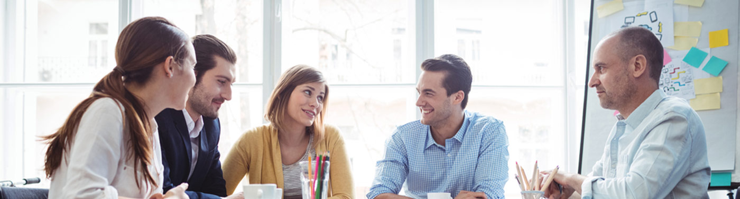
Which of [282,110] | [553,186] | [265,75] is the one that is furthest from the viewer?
[265,75]

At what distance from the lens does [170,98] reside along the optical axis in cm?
144

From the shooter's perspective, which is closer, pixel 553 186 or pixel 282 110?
pixel 553 186

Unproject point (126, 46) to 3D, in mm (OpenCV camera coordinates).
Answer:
(-598, -129, 1323)

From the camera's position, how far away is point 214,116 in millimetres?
2211

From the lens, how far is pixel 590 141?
9.43ft

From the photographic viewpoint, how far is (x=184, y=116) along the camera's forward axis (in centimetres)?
209

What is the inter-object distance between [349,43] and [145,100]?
1.85 m

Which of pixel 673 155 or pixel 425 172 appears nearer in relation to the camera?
pixel 673 155

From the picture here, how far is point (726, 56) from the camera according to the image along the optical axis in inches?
99.4

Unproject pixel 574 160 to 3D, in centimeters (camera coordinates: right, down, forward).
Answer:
(119, 35, 313)

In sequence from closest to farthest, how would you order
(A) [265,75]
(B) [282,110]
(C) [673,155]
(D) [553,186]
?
(C) [673,155] < (D) [553,186] < (B) [282,110] < (A) [265,75]

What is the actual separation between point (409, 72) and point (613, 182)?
5.15 ft

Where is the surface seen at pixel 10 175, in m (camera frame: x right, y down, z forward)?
(-2.08, 0.44, 3.12)

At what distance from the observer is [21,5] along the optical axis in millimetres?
3221

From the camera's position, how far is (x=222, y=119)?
122 inches

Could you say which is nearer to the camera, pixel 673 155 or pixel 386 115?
pixel 673 155

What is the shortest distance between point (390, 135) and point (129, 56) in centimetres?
143

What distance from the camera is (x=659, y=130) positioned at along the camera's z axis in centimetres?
172

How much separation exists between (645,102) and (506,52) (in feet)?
4.59

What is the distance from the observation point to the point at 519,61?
10.6 feet

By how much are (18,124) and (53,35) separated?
1.84 ft

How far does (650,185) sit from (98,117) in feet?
5.13
